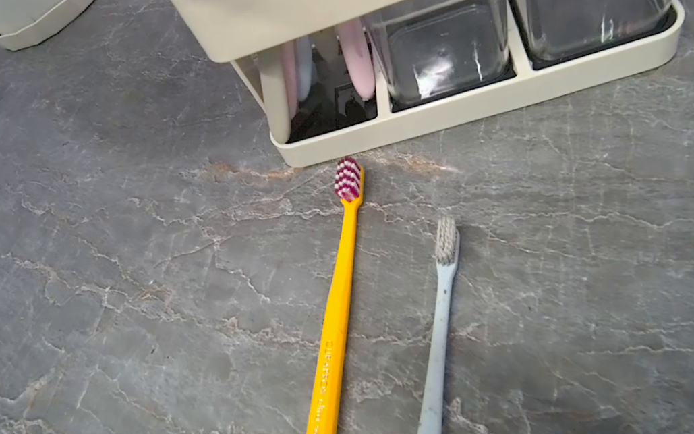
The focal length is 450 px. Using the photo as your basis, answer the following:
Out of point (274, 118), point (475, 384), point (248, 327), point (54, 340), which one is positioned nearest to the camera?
point (475, 384)

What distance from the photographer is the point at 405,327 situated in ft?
0.704

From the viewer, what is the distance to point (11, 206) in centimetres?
37.8

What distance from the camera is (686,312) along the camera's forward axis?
176mm

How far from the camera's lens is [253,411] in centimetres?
22.1

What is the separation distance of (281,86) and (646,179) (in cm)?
19.2

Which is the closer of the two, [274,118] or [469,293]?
[469,293]

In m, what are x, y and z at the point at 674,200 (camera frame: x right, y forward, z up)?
(0.147, 0.199, 0.007)

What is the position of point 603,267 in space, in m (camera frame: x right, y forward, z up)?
(0.114, 0.196, -0.021)

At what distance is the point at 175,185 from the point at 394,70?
0.169 m

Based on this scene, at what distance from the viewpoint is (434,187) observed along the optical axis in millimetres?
247

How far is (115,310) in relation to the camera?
28.4 centimetres

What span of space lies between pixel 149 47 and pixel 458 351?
37.8cm

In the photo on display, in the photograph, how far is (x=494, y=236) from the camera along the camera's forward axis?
0.724 feet

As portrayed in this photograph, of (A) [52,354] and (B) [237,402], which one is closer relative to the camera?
(B) [237,402]

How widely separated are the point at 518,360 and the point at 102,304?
0.248 meters

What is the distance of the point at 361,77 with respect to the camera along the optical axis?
259 millimetres

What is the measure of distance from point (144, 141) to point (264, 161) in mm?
118

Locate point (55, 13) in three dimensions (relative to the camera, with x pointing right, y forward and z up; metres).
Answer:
(-0.302, 0.490, 0.197)

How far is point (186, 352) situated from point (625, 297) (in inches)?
8.61

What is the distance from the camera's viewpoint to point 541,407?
179mm

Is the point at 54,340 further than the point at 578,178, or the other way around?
the point at 54,340

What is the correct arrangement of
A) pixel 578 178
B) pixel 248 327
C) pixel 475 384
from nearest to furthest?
pixel 475 384 → pixel 578 178 → pixel 248 327
